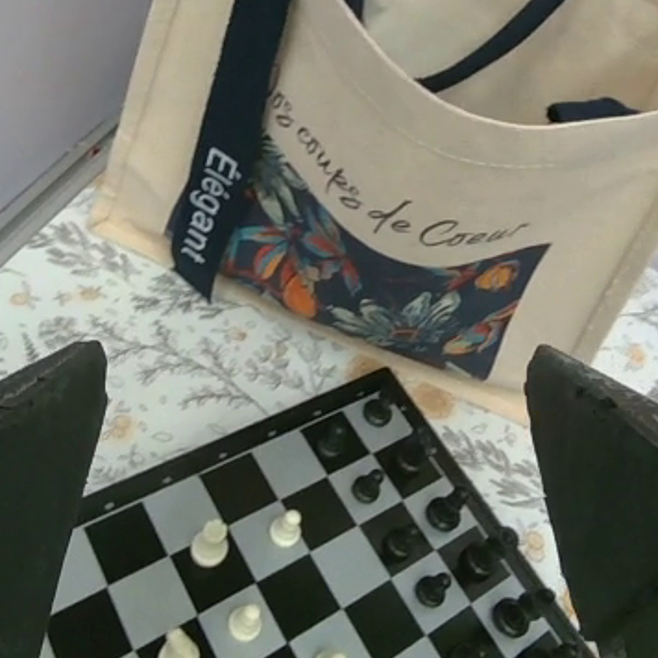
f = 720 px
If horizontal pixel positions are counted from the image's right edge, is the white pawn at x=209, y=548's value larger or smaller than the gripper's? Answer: Larger
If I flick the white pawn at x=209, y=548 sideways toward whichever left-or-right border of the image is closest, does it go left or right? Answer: Left
